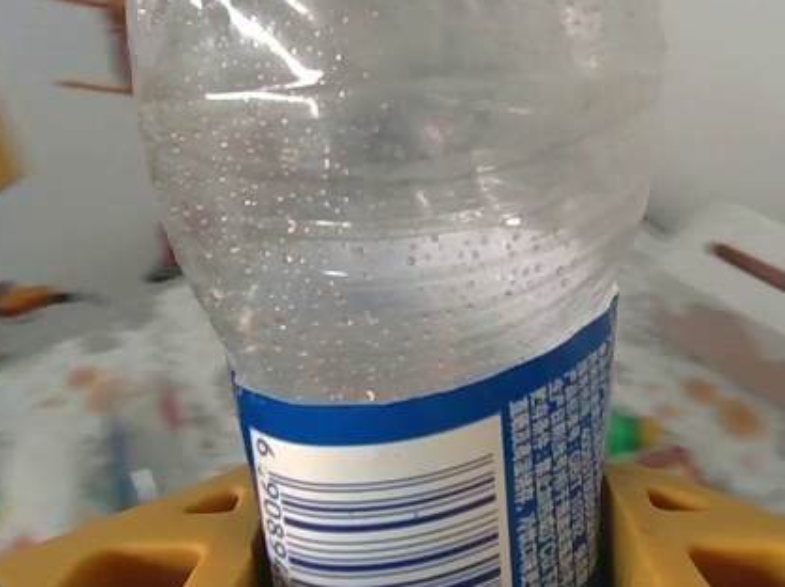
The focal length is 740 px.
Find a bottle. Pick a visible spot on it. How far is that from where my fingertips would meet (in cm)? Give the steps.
Where the fingertips would meet: pixel (445, 503), depth ≈ 9.4 cm
Bottle: pixel (394, 89), depth ≈ 6.5 cm
Ahead = object depth - fingertip depth = 6.5 - 9.4 = -2.9 cm
Right of the fingertips ≈ -0.5 cm
Down from the fingertips ≈ -4.7 cm
Distance = sqrt(ahead^2 + right^2 + down^2) = sqrt((-2.9)^2 + (-0.5)^2 + (-4.7)^2) = 5.5 cm
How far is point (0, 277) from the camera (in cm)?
76.3
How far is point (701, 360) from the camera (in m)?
0.672
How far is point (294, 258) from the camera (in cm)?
6.5
